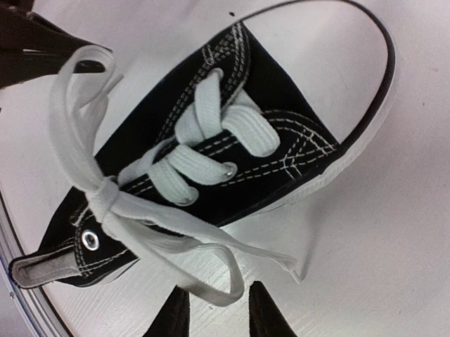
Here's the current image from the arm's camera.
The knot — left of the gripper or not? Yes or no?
yes
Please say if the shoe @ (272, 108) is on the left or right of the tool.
right
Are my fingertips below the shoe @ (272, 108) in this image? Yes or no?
yes
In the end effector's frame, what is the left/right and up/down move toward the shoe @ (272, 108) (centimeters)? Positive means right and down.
(1.6, -7.1)
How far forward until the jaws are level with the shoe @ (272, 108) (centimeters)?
2.0
